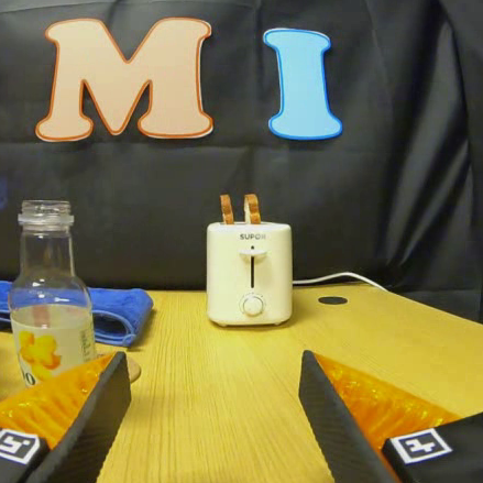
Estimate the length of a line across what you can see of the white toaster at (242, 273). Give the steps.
Actual size ≈ 12.7 cm
Edge pixels: (206, 273), (292, 273)
Size in pixels = 292 - 206 = 86 px
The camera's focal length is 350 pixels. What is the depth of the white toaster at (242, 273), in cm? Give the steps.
Distance = focal length * actual size / size in pixels = 350 * 12.7 / 86 = 51.7 cm
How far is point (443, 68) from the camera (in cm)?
71.1
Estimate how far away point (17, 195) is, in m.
0.686
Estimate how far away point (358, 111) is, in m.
0.736
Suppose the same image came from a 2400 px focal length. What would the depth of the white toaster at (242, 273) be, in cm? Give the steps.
Distance = focal length * actual size / size in pixels = 2400 * 12.7 / 86 = 354.4 cm
